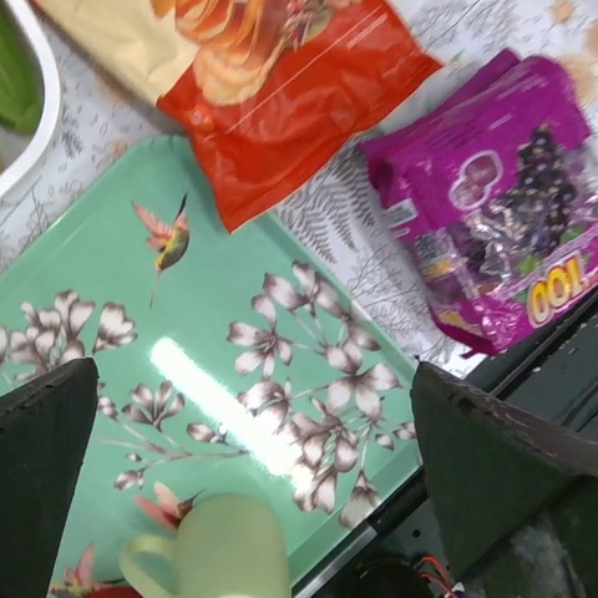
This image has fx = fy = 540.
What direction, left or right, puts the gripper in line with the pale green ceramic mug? left
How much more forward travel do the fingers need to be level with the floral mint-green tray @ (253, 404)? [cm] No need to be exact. approx. 12 cm
